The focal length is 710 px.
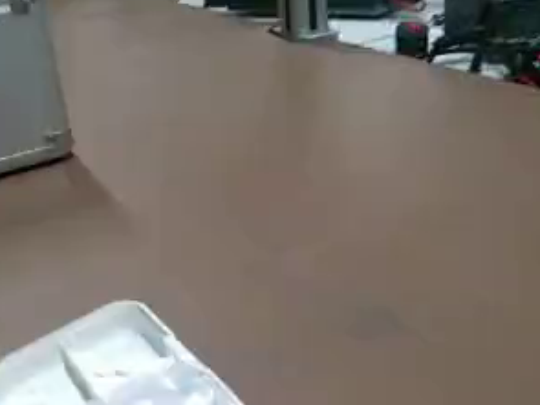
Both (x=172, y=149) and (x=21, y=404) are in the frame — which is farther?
(x=172, y=149)

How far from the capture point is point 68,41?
0.968 meters

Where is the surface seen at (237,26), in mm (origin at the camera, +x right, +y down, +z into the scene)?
(-44, -219, 931)

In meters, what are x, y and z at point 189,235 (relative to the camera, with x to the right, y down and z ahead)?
(-0.046, 0.019, 0.405)

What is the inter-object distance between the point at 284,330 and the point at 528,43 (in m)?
0.447

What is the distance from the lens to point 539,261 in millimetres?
352

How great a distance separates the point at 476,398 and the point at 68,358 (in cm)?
15.8

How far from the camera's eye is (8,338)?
0.321m

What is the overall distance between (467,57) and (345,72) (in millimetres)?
124

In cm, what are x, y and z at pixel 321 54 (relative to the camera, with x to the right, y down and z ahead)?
(5.0, -14.9, 76.0)

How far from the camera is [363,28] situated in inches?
34.63

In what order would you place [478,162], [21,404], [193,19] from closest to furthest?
1. [21,404]
2. [478,162]
3. [193,19]

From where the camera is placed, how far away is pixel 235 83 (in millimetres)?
692

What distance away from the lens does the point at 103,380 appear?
0.260 metres

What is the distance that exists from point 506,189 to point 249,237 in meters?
0.151

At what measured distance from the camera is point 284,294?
0.341 meters

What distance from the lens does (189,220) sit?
424 millimetres

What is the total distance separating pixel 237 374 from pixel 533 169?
25.4 cm

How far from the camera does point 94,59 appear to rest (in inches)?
33.27

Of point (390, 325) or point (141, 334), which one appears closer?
point (141, 334)

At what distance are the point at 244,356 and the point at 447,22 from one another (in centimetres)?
56.5

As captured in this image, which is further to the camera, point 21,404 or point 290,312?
point 290,312

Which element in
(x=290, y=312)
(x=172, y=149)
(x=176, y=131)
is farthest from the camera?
(x=176, y=131)
